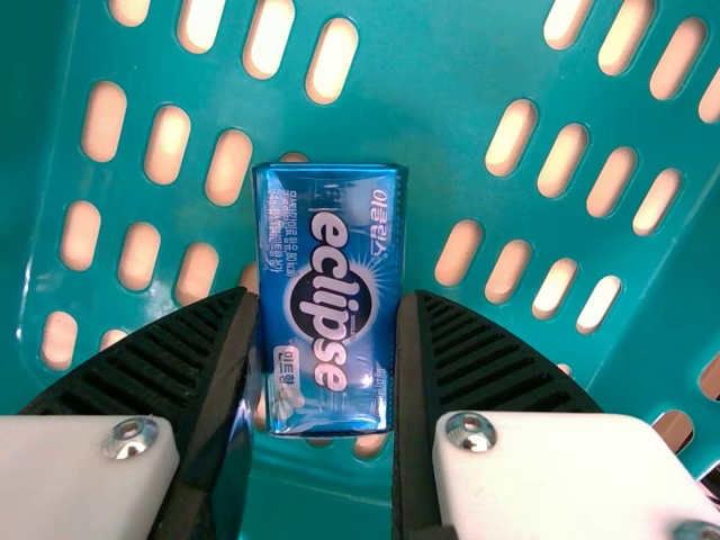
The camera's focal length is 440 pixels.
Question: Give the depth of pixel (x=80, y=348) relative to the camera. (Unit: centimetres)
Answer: 14.3 centimetres

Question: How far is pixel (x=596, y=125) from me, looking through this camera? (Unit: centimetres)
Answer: 13.0 centimetres

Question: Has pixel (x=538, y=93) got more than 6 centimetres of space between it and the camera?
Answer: yes

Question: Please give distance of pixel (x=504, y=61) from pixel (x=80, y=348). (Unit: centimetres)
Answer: 15.9 centimetres

